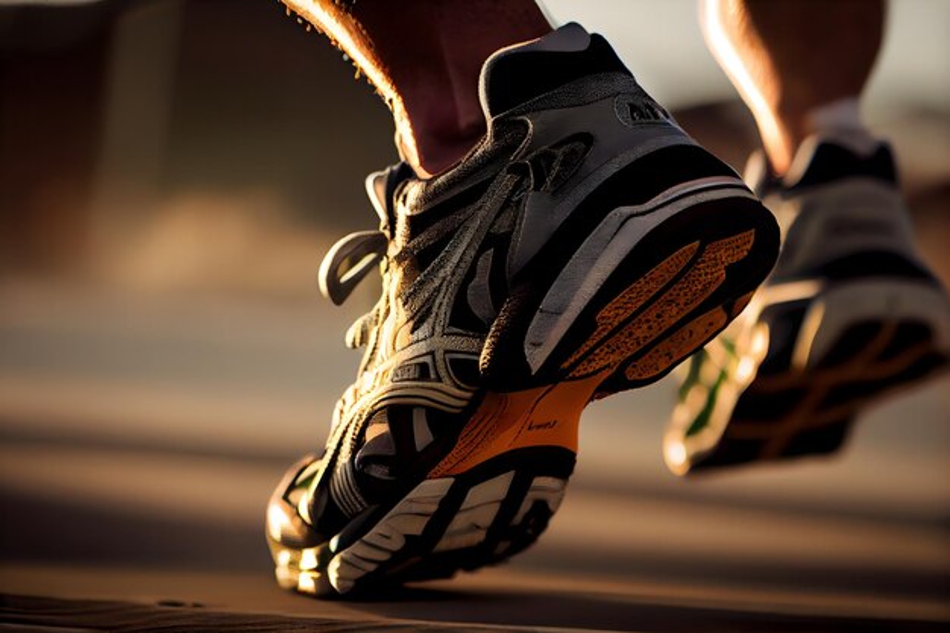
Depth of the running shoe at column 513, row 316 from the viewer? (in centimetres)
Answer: The camera is 73.6 centimeters from the running shoe at column 513, row 316.
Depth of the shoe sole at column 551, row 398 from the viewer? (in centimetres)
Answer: The camera is 76.7 centimeters from the shoe sole at column 551, row 398.
